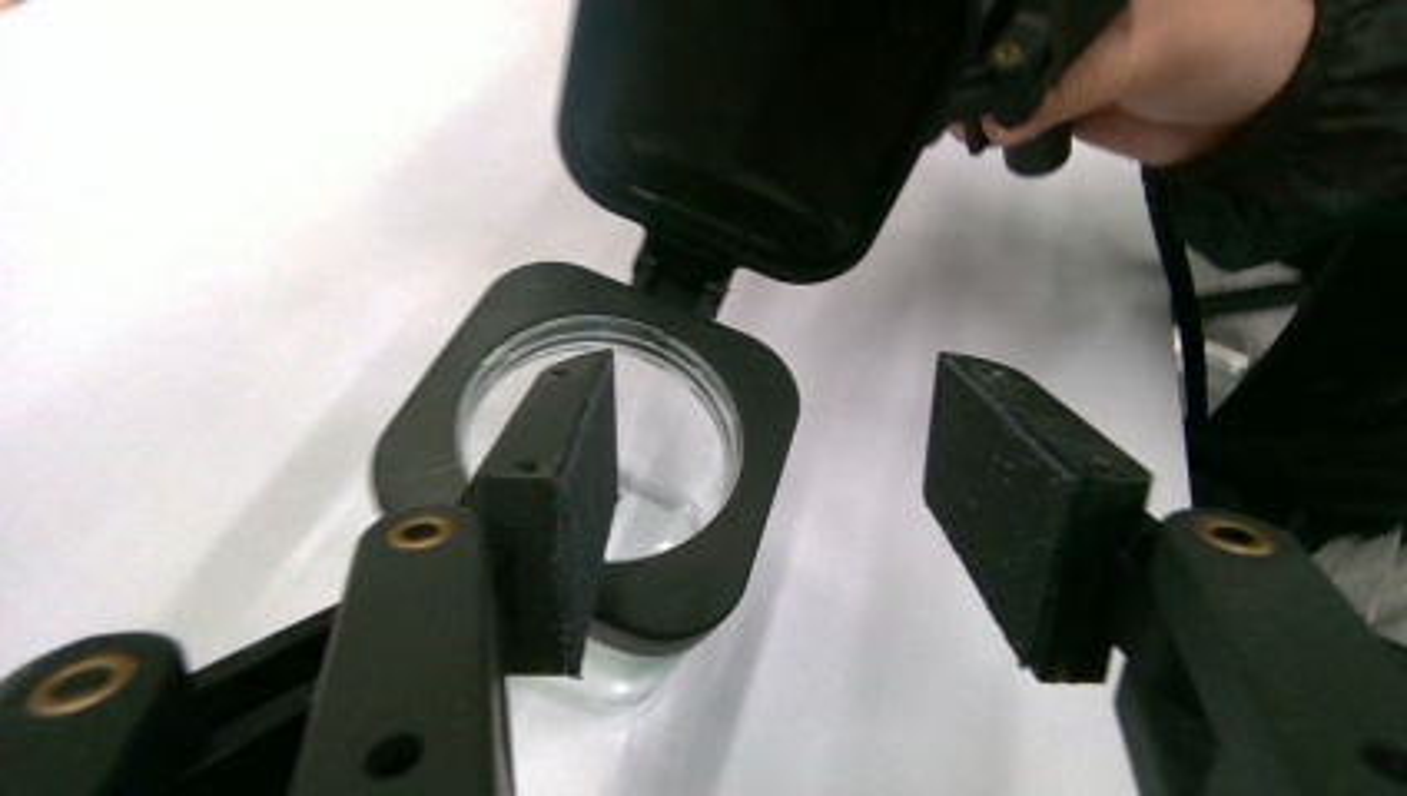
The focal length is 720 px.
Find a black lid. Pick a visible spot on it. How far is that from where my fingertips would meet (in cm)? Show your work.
Where the fingertips would meet: at (769, 439), depth ~ 11.2 cm
Black lid: at (748, 107), depth ~ 14.2 cm
Ahead = object depth - fingertip depth = 14.2 - 11.2 = 3.0 cm
Right of the fingertips ~ -0.1 cm
Down from the fingertips ~ -6.4 cm
Total distance = sqrt(ahead**2 + right**2 + down**2) = sqrt(3.0**2 + (-0.1)**2 + (-6.4)**2) = 7.1 cm
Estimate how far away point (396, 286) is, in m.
0.253
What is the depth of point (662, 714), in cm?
19.2
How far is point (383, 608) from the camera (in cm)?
6.0
